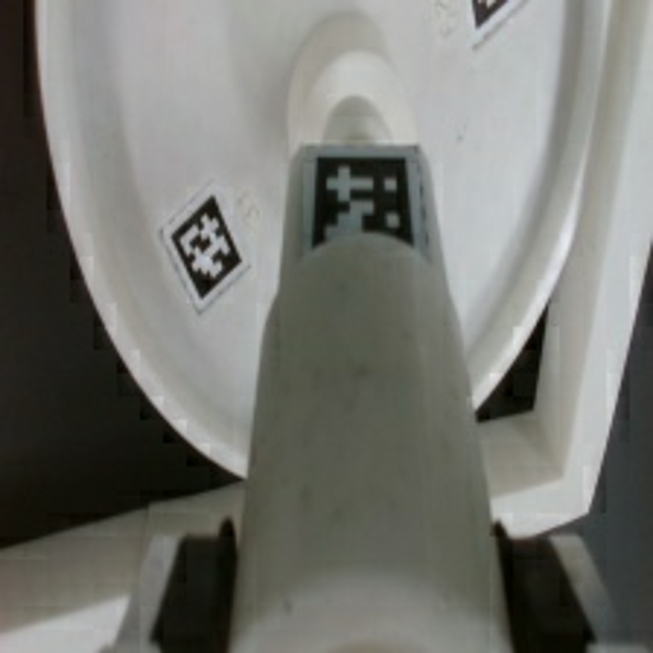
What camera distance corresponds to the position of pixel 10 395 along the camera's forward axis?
194 millimetres

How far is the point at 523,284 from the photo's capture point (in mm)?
199

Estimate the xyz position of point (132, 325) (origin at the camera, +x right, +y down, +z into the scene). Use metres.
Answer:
(-0.075, 0.001, 0.173)

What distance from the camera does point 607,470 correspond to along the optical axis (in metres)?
0.267

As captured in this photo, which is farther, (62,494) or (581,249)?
(62,494)

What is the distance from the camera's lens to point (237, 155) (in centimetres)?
17.1

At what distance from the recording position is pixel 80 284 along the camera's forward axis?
0.183m

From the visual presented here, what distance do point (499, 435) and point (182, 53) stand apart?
0.179 m

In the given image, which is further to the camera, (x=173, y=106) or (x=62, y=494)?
(x=62, y=494)

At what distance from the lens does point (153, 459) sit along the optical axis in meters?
0.216

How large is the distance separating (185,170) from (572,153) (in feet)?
0.493

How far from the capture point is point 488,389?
0.692 ft

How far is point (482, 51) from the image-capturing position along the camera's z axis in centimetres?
17.3

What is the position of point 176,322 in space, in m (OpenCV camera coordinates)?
(-0.062, 0.000, 0.186)

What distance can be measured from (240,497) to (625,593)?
26.4 cm

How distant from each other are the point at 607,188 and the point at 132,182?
179 mm

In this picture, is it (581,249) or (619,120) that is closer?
(619,120)

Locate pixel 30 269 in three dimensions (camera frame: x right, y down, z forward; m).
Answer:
(-0.116, -0.011, 0.178)

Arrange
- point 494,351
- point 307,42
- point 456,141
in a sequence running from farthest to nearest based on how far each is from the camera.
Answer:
point 494,351, point 456,141, point 307,42

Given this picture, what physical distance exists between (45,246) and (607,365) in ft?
0.760

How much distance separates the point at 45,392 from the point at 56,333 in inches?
0.73

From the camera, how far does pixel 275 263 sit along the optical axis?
186mm

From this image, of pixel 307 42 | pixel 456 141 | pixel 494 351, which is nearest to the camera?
pixel 307 42
